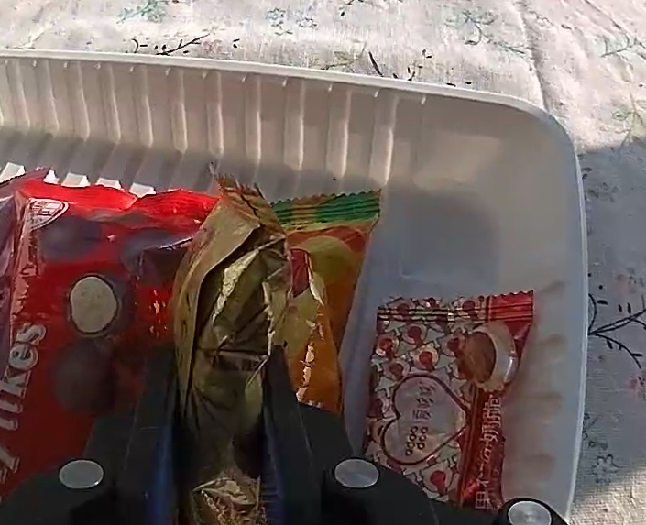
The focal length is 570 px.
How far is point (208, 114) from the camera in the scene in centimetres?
19.4

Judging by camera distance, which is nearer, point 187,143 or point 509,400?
point 509,400

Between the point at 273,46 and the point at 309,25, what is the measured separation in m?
0.022

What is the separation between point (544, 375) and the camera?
13.5 centimetres

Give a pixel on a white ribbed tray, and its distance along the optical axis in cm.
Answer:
(231, 93), 18.9 cm

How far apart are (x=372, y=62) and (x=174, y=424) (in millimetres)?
179

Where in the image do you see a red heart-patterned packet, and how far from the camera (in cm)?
[451,396], 14.1 cm

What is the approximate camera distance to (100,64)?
0.190 meters

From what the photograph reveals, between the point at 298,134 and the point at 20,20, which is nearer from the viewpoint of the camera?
the point at 298,134

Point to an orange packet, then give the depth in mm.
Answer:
(323, 277), 148 mm

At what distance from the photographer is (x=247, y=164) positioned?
0.201 meters

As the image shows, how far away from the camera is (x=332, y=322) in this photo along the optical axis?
15.2cm

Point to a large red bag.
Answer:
(66, 332)

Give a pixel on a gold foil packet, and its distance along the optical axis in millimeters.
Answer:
(231,332), 103 millimeters

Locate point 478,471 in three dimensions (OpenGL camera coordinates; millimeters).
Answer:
(39, -50, -127)

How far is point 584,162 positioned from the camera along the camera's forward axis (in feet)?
0.659

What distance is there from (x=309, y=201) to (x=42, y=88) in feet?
0.408

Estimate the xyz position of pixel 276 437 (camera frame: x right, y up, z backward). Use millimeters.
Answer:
(-7, -29, -91)

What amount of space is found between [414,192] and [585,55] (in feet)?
0.403

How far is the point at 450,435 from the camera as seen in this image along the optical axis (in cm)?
13.4

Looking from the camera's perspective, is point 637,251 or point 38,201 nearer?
point 38,201

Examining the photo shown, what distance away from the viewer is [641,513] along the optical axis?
0.140 m
